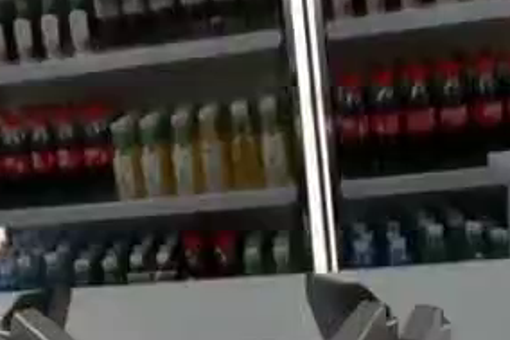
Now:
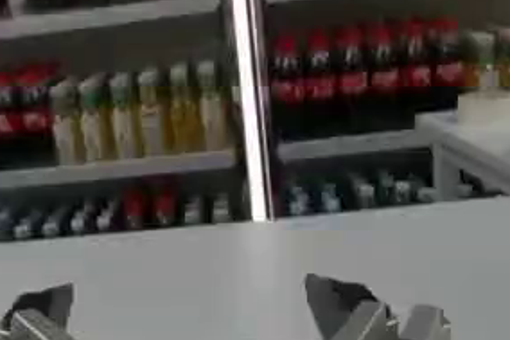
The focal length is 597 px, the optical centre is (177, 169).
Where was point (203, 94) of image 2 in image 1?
[264, 130]
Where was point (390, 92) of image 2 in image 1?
[459, 129]
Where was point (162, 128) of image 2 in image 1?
[222, 164]
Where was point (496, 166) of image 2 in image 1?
out of view
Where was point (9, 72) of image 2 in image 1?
[72, 108]
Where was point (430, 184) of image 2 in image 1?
[504, 224]
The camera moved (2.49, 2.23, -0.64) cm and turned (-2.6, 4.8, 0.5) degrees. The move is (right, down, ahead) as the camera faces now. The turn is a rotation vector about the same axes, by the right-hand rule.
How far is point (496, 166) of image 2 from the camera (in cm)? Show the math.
Match in image 1: out of view, so can't triangulate
Estimated depth: about 83.4 cm
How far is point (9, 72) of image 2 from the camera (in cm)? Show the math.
Match in image 1: (72, 108)
Lens distortion: small
Corrected for the turn = (72, 108) rotated by (2.6, -4.8, -0.5) degrees = (18, 80)
Shift in x = 18 - 9 = 9 px, too small to triangulate
Estimated depth: about 153.2 cm
